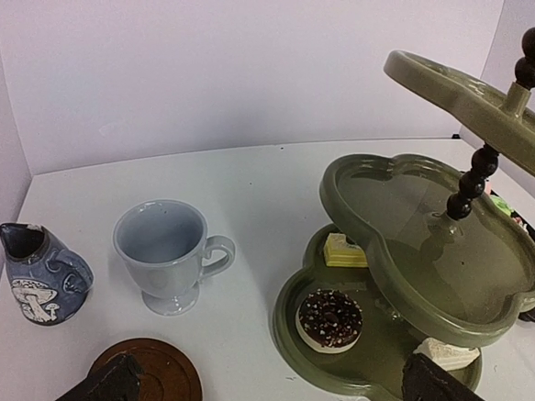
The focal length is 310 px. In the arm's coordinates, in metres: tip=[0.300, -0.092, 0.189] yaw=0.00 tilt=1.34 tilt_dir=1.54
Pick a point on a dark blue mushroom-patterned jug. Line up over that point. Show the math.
Dark blue mushroom-patterned jug: at (50, 277)
Where the gripper would land: below the image
Error right in the image: about -0.203 m
Error up in the image: about 0.114 m
Image right, in the arm's axes = (cos(yaw), sin(yaw)) = (cos(0.00), sin(0.00)) = (1.000, 0.000)
Image up, in the arm's axes = (-sin(yaw), cos(yaw)) = (0.000, 1.000)
Move = error right * image right + error up * image up = -0.203 * (1.000, 0.000) + 0.114 * (0.000, 1.000) = (-0.203, 0.114) m
New position = tip + move = (0.300, -0.092) + (-0.203, 0.114) = (0.097, 0.022) m
Distance to move = sqrt((-0.203)^2 + 0.114^2) = 0.233 m
Lined up already (within 0.02 m)? 0.233 >= 0.02, so no
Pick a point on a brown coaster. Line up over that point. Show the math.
Brown coaster: at (170, 394)
Where the gripper would land: below the image
Error right in the image: about -0.068 m
Error up in the image: about 0.045 m
Image right, in the arm's axes = (cos(yaw), sin(yaw)) = (cos(0.00), sin(0.00)) = (1.000, 0.000)
Image up, in the arm's axes = (-sin(yaw), cos(yaw)) = (0.000, 1.000)
Move = error right * image right + error up * image up = -0.068 * (1.000, 0.000) + 0.045 * (0.000, 1.000) = (-0.068, 0.045) m
New position = tip + move = (0.300, -0.092) + (-0.068, 0.045) = (0.232, -0.047) m
Distance to move = sqrt((-0.068)^2 + 0.045^2) = 0.082 m
Lined up already (within 0.02 m)? 0.082 >= 0.02, so no
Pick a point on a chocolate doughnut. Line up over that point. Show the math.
Chocolate doughnut: at (329, 321)
Where the gripper would land: below the image
Error right in the image: about 0.077 m
Error up in the image: about 0.125 m
Image right, in the arm's axes = (cos(yaw), sin(yaw)) = (cos(0.00), sin(0.00)) = (1.000, 0.000)
Image up, in the arm's axes = (-sin(yaw), cos(yaw)) = (0.000, 1.000)
Move = error right * image right + error up * image up = 0.077 * (1.000, 0.000) + 0.125 * (0.000, 1.000) = (0.077, 0.125) m
New position = tip + move = (0.300, -0.092) + (0.077, 0.125) = (0.377, 0.033) m
Distance to move = sqrt(0.077^2 + 0.125^2) = 0.147 m
Lined up already (within 0.02 m)? 0.147 >= 0.02, so no
